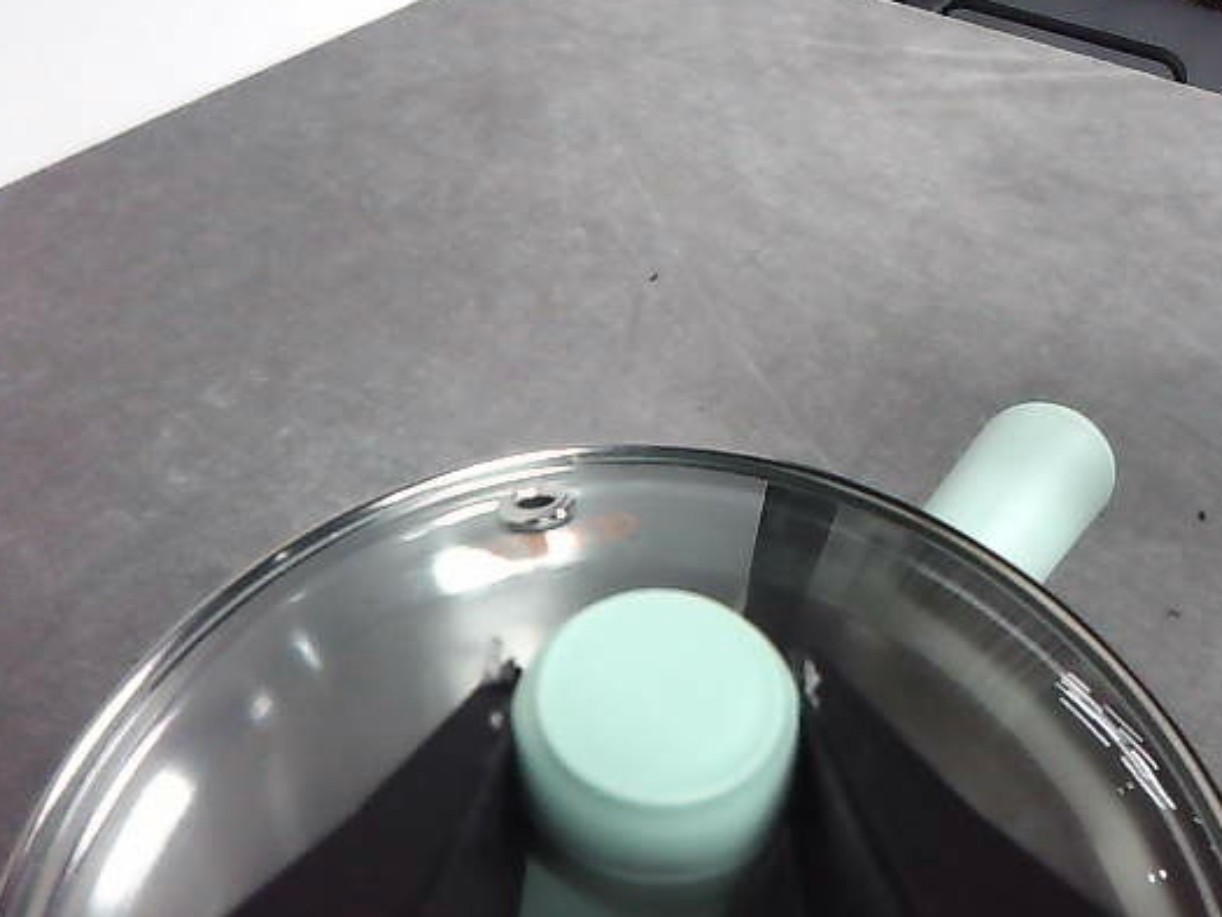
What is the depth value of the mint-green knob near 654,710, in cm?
I'd estimate 10.2 centimetres.
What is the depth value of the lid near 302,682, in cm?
I'd estimate 16.0 centimetres.
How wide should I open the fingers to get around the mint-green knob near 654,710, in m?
I'd say 0.027 metres.
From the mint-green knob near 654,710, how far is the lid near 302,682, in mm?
Just about 79 millimetres.
